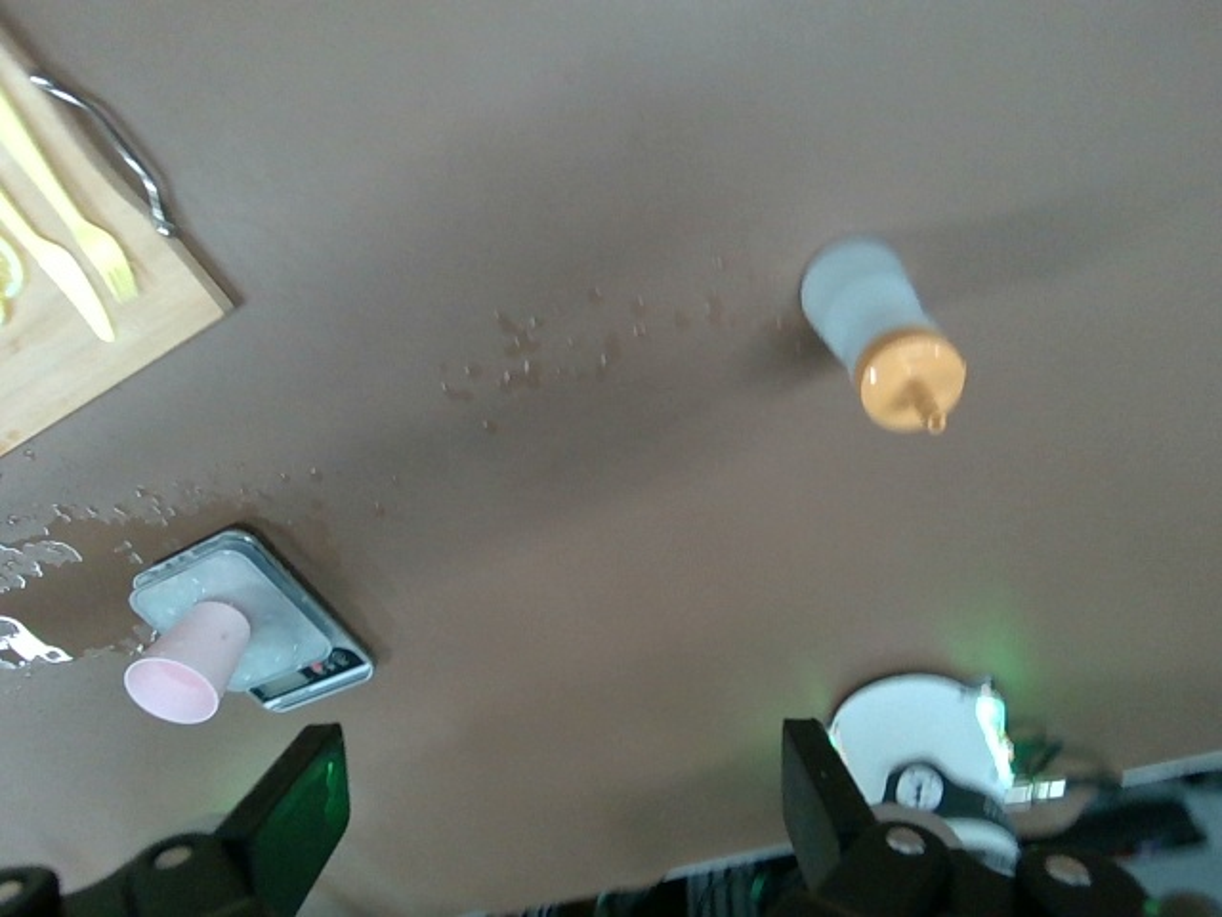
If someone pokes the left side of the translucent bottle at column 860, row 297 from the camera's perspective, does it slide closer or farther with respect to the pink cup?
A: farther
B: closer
A
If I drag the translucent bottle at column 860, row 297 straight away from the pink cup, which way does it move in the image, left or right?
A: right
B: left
A
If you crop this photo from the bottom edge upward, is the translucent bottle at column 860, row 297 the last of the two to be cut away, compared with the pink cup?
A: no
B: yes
B
